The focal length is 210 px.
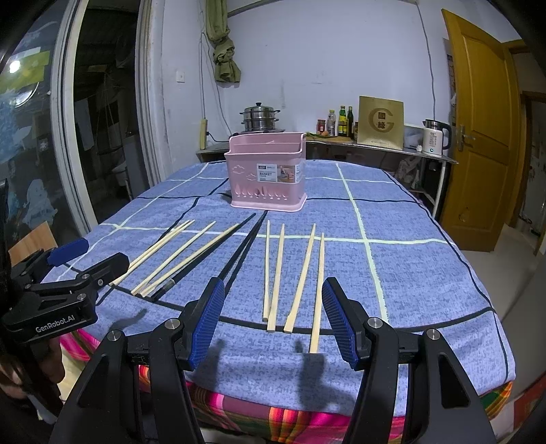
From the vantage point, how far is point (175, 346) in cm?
6.4

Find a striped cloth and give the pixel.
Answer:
(307, 420)

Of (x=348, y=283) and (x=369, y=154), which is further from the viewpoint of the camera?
(x=369, y=154)

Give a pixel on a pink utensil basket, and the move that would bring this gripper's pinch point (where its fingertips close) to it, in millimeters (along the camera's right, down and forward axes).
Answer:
(268, 171), offset (-7, -140, 237)

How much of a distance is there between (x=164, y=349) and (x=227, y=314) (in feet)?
0.473

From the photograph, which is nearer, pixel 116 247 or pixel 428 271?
pixel 428 271

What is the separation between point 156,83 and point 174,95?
16.1cm

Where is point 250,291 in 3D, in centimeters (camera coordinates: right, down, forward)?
(-2.3, 6.8, 22.3)

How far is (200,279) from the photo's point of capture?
0.795 feet

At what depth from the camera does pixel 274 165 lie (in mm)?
357

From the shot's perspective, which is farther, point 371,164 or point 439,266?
point 371,164

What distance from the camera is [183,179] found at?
0.641 metres

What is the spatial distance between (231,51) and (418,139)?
164.5 cm

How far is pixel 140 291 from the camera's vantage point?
0.220 m

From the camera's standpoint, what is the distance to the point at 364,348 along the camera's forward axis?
64 millimetres

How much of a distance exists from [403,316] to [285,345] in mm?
122

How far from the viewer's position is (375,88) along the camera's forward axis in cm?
122.9

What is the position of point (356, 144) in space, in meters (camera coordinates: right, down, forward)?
(0.518, -0.518, 1.133)

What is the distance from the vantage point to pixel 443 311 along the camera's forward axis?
15.8 cm
